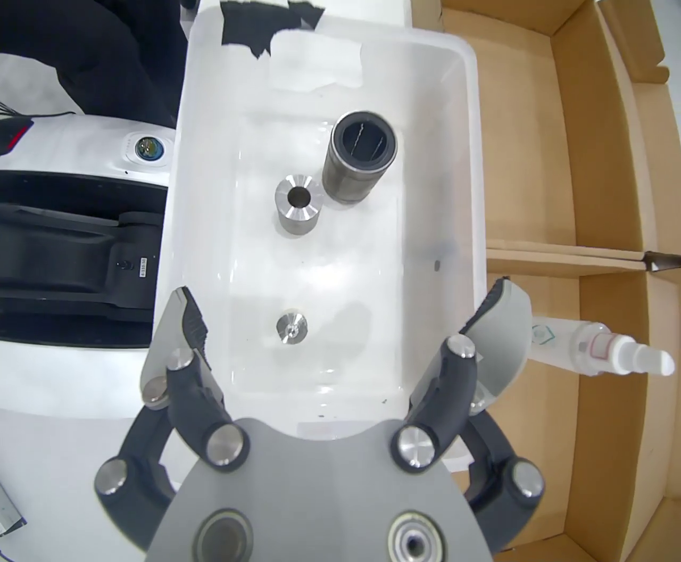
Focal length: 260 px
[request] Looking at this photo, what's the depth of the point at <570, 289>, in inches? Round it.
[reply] The point at <570, 289> appears at a camera distance of 11in.
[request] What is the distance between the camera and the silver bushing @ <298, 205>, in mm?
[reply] Seen from the camera, the silver bushing @ <298, 205> lies at a depth of 208mm.
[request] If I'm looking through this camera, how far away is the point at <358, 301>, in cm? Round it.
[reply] The estimated depth of the point at <358, 301> from the camera is 25cm.
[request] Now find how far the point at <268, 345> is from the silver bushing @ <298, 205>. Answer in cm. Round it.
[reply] Between the silver bushing @ <298, 205> and the point at <268, 345>, the distance is 13cm.
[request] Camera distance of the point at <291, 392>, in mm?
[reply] The point at <291, 392> lies at roughly 237mm from the camera.
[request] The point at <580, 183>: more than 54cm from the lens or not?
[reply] no
